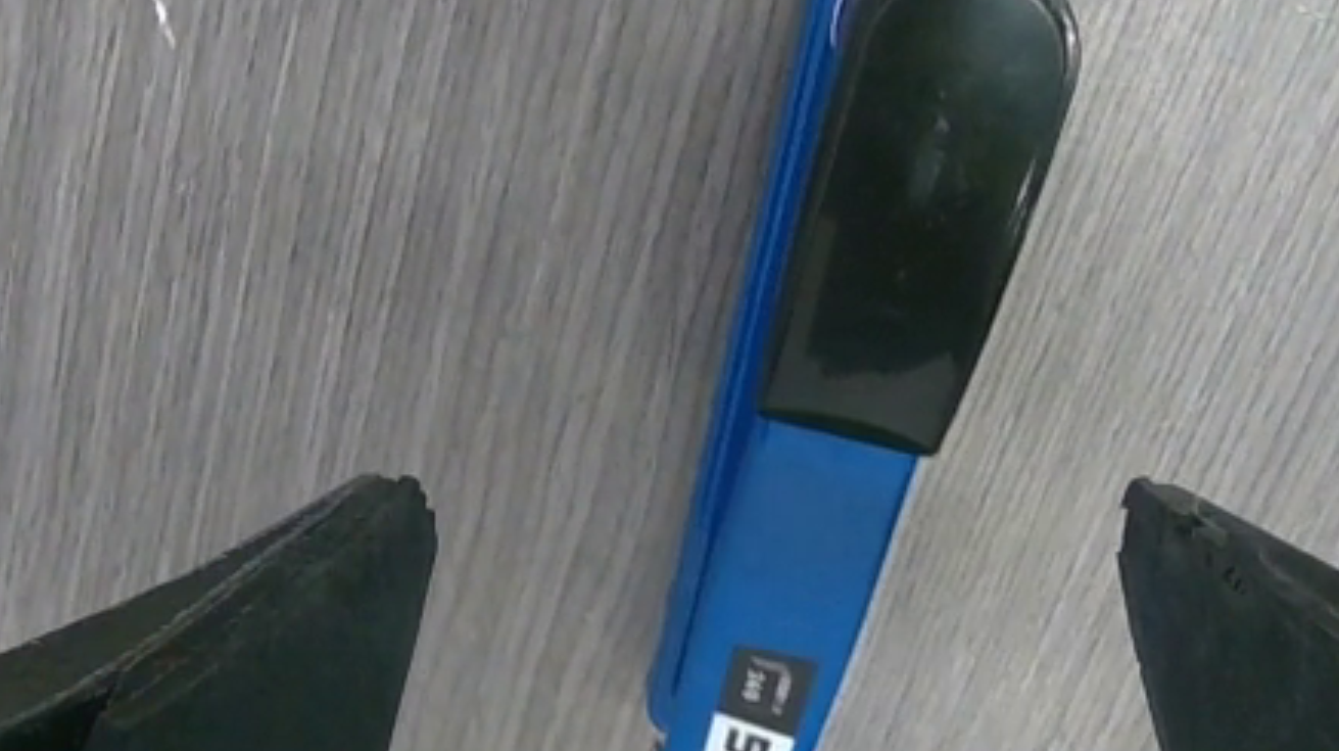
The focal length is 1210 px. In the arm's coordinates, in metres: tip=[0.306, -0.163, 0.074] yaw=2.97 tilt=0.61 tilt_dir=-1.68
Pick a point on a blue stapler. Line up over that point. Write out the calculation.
Blue stapler: at (939, 41)
Where the gripper would land: (774, 470)
Error right in the picture ≈ 0.019 m
Error up in the picture ≈ 0.056 m
Picture right, in the arm's axes = (cos(yaw), sin(yaw)) = (cos(2.97), sin(2.97)) = (-0.985, 0.171)
Picture up, in the arm's axes = (-sin(yaw), cos(yaw)) = (-0.171, -0.985)
Move = error right · picture right + error up · picture up = 0.019 · (-0.985, 0.171) + 0.056 · (-0.171, -0.985) = (-0.028, -0.052) m
New position = tip + move = (0.306, -0.163) + (-0.028, -0.052) = (0.278, -0.215) m
Distance to move = √((-0.028)² + (-0.052)²) = 0.059 m
Lined up before moving (within 0.02 m)? 0.059 ≥ 0.02, so no
